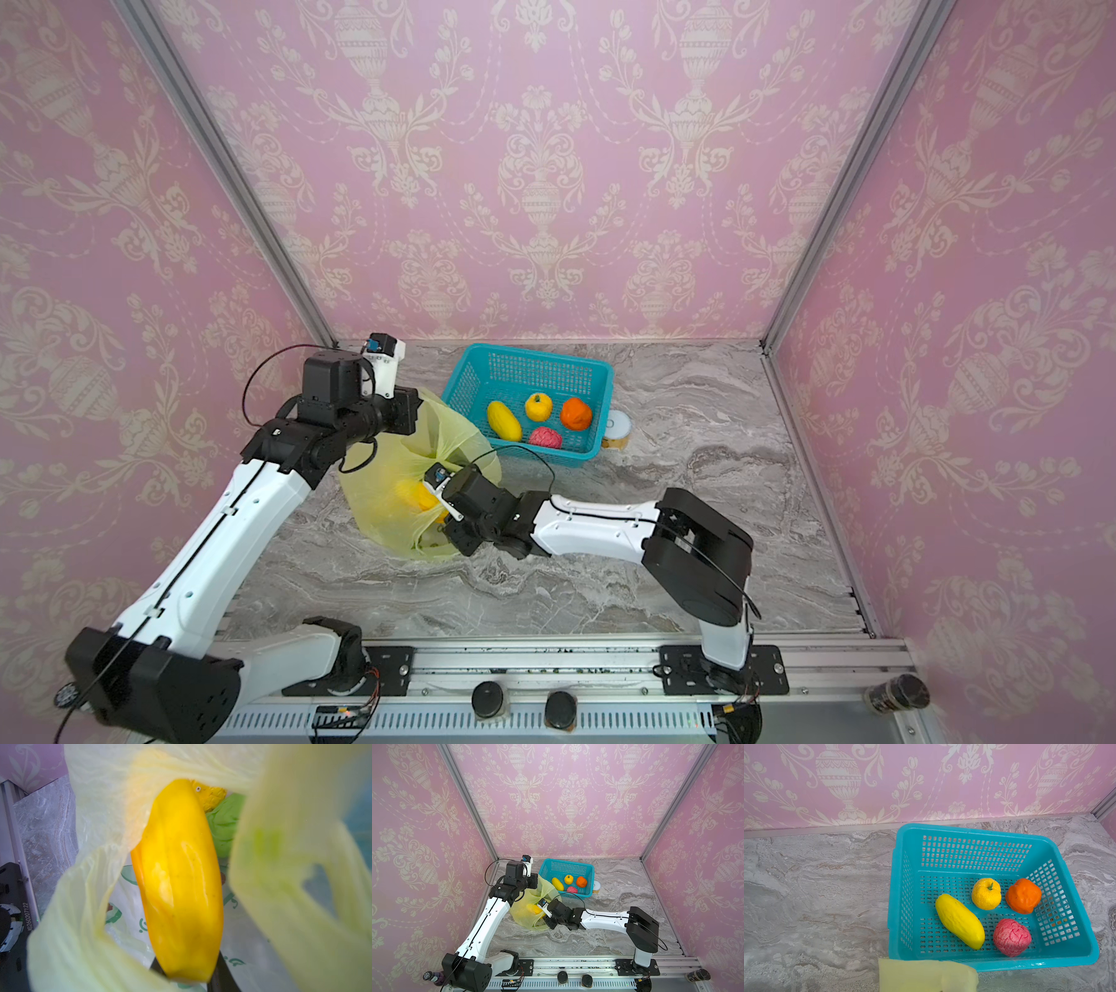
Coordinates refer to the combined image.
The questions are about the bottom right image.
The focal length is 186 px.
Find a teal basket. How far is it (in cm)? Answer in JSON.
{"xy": [972, 833], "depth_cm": 38.7}
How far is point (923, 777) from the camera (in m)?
0.43
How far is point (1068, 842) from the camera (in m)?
0.60
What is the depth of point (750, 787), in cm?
36.2
